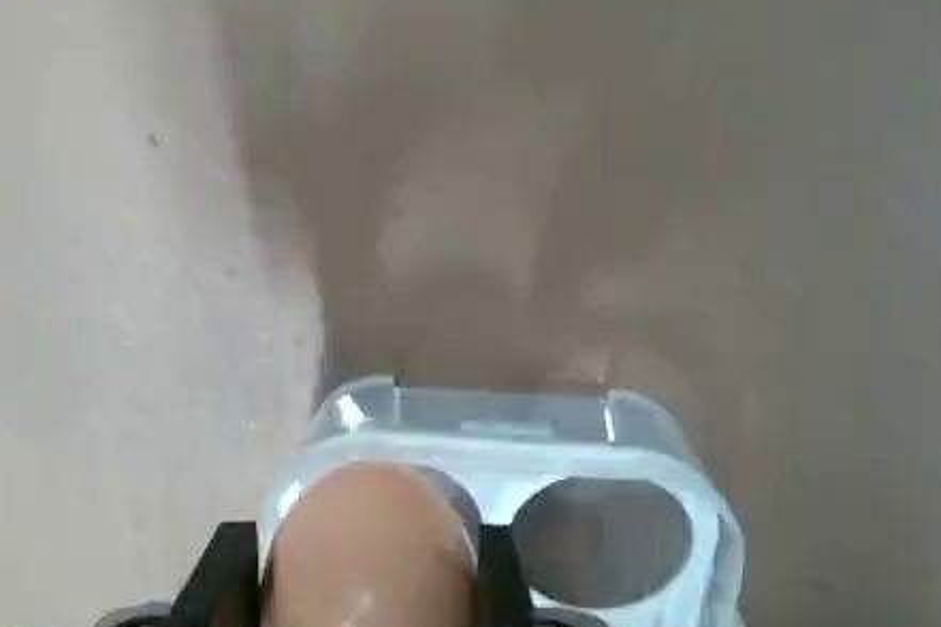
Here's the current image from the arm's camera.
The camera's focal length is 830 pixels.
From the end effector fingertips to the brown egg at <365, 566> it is 1.8 centimeters.
